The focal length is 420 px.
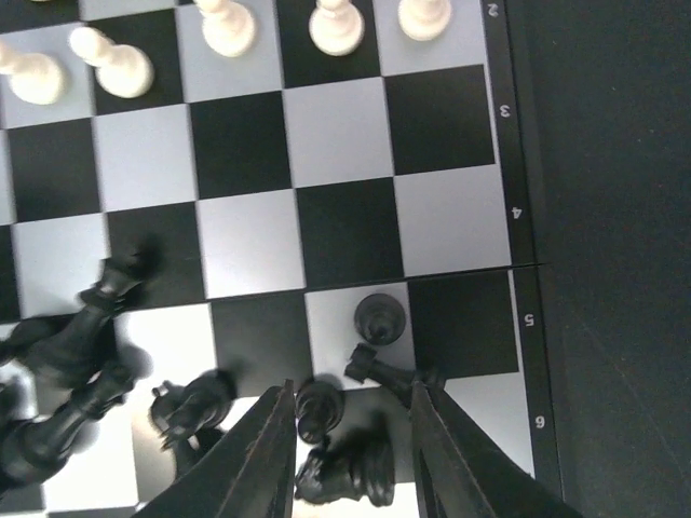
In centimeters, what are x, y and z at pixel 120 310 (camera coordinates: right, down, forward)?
(-6.9, 1.6, 13.2)

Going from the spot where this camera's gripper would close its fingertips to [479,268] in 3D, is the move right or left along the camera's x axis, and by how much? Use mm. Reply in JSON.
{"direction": "right", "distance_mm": 40}

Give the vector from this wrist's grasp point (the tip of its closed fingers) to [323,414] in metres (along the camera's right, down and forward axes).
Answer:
(-0.008, 0.013, 0.031)

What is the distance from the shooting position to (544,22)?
0.472ft

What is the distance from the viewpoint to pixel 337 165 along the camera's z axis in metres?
0.132

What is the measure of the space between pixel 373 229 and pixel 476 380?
57mm

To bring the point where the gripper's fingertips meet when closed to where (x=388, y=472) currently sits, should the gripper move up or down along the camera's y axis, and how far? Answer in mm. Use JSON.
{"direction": "down", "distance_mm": 28}

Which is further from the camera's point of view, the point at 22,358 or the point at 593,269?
the point at 593,269

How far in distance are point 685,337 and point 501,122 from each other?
97 millimetres

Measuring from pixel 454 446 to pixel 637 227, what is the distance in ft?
0.400

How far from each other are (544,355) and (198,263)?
11.2 centimetres

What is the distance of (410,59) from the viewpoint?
0.131 metres

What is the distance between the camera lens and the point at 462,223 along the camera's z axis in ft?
0.429

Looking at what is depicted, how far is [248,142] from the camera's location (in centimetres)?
13.4

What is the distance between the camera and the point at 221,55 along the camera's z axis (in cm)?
13.4

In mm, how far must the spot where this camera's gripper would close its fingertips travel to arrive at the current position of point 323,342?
39

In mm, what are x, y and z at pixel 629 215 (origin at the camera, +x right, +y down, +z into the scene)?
(99, -15, 143)

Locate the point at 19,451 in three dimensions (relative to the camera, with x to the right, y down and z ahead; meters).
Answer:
(-0.094, 0.056, 0.122)

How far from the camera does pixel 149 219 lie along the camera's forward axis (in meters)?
0.136

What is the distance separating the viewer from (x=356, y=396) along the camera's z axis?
0.133 m

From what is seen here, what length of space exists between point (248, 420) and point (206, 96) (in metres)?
0.105

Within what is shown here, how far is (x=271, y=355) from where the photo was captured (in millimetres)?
134
